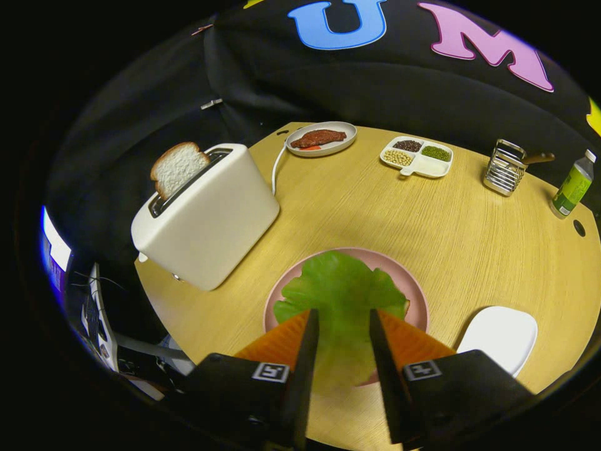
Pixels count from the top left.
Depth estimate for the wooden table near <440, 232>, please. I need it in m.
That's 0.27 metres.
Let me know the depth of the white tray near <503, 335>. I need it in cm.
Roughly 12 centimetres.
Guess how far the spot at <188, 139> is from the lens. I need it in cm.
It's roughly 73 centimetres from the lens.
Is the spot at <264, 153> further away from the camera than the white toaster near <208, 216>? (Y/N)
Y
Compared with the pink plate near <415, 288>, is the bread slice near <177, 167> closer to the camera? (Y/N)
N
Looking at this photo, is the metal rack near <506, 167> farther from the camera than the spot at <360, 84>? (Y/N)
N
